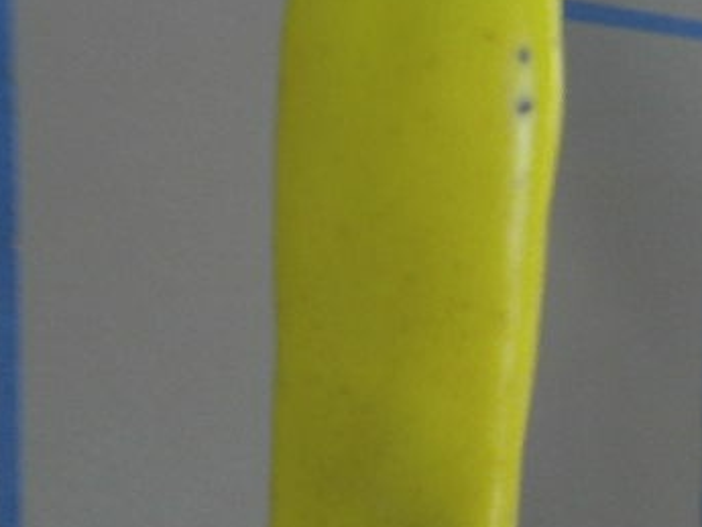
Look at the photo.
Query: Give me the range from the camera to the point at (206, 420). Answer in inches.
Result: 14.8
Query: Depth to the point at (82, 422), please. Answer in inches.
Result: 13.5
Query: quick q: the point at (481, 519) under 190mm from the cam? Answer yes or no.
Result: Yes
